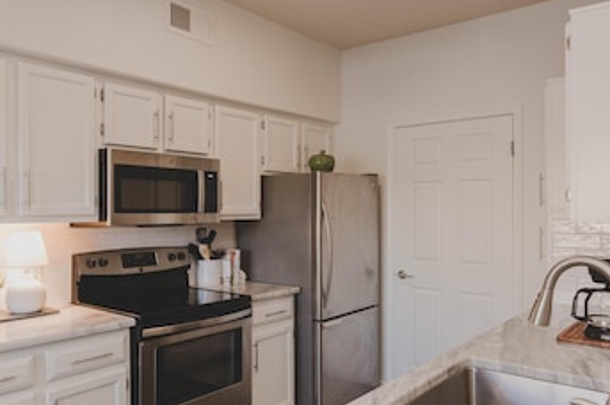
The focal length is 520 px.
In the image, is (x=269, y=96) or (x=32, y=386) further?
(x=269, y=96)

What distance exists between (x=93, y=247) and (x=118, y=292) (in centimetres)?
29

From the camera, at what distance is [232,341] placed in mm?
2881

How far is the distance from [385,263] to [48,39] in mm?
2738

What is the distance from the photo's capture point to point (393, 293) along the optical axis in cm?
401

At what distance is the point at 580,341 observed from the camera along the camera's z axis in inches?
76.7

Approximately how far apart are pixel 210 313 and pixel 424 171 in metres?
2.02

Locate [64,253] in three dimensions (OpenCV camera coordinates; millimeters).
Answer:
(-1318, 282, 2843)

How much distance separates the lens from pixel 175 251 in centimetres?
335

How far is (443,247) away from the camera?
12.4 feet

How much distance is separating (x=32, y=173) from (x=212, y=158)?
1.11 m

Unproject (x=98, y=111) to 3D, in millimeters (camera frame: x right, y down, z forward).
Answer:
(-1072, -472, 2714)

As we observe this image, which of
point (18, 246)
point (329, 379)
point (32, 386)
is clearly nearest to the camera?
point (32, 386)

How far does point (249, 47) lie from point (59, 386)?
2358mm

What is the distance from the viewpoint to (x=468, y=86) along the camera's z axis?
3.72 m

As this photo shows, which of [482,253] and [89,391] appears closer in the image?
[89,391]

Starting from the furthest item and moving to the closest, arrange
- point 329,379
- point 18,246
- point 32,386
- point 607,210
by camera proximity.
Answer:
point 329,379, point 18,246, point 32,386, point 607,210

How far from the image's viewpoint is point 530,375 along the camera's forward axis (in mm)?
1608

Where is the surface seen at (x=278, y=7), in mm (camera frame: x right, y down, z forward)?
(-177, -1280, 3475)

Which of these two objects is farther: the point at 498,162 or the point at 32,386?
the point at 498,162

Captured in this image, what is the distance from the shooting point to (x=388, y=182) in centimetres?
410

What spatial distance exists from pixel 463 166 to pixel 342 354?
5.20 feet

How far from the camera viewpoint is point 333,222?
3502 millimetres
